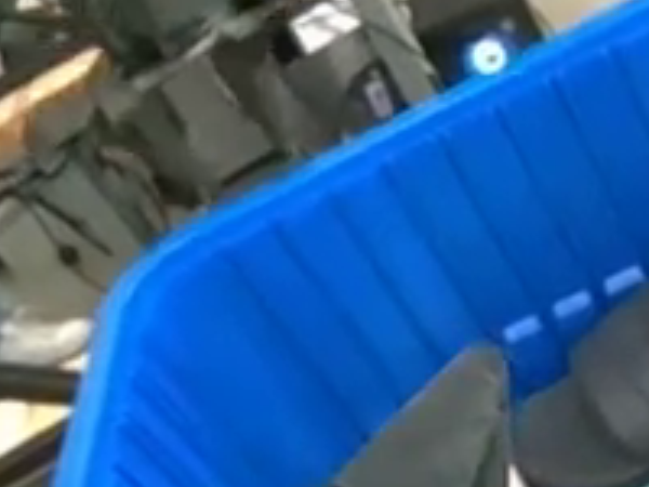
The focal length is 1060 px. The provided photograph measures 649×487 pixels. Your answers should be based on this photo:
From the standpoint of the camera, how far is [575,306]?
553 millimetres

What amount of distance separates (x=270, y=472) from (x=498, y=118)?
0.706 feet

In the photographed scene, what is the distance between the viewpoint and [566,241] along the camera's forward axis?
1.760 ft

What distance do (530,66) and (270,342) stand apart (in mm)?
192

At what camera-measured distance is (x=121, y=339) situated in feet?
1.71

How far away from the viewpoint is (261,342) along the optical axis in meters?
0.56

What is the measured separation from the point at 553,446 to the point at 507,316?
0.238 feet

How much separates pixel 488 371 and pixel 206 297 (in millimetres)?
452

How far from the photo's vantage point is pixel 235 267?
0.54m

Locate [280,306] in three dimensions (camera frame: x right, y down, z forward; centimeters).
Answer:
(-2.0, 3.2, 54.9)

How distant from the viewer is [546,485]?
0.52 metres

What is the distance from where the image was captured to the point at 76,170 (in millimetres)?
1861

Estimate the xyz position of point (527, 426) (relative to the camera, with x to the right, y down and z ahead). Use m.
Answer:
(0.106, 0.095, 0.543)

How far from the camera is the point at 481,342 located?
0.56m

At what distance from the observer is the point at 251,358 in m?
0.56

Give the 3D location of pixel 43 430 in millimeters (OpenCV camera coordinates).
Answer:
(-216, 147, 897)
